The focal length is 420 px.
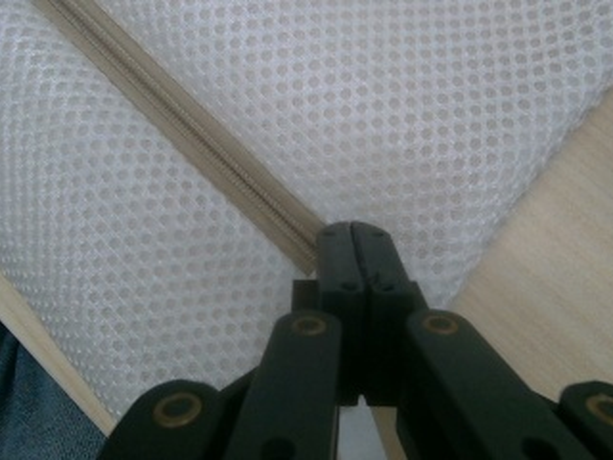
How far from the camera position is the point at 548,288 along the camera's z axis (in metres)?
0.107

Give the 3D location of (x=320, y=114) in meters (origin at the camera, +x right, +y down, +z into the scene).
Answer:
(0.004, -0.032, 0.115)

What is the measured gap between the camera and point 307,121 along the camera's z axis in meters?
0.115

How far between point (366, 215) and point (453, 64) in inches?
1.99

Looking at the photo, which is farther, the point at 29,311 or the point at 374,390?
the point at 29,311

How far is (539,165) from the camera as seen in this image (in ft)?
0.355

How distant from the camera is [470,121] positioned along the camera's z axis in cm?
11.0

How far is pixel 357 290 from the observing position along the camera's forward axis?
2.82 inches

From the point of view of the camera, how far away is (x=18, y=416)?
167 millimetres

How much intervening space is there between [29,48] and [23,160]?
31mm

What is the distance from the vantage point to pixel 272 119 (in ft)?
0.382

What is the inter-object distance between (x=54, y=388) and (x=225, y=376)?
0.384 feet

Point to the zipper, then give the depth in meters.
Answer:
[194, 144], 0.115 meters

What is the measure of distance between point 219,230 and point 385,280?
0.053m

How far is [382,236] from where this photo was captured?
89 mm

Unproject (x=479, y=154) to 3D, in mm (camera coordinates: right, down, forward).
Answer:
(46, -20, 109)

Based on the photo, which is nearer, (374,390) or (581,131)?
(374,390)
